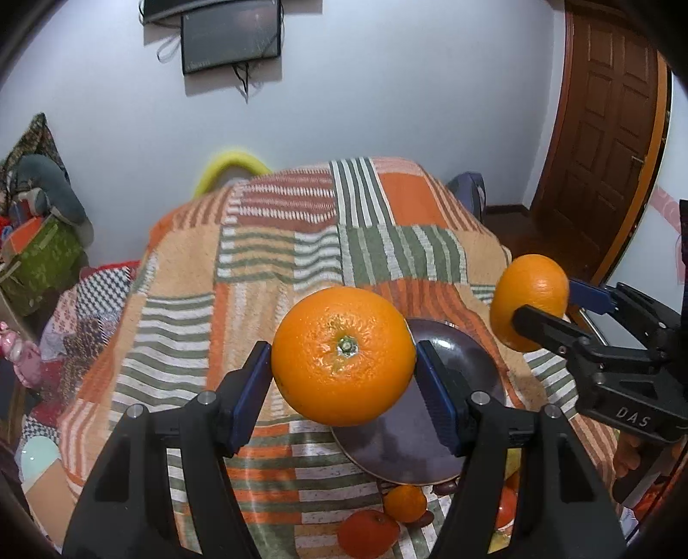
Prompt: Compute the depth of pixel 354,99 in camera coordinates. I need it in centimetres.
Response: Roughly 99.6 cm.

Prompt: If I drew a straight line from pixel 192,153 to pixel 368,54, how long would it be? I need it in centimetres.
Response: Roughly 89.1 cm.

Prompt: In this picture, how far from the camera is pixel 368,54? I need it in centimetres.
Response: Roughly 85.3 cm.

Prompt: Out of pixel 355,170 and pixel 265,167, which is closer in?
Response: Pixel 355,170.

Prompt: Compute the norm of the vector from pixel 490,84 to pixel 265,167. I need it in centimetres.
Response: Roughly 135.3 cm.

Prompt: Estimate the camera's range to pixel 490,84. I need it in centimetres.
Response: Roughly 105.0 cm.

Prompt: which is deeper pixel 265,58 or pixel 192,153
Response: Pixel 192,153.

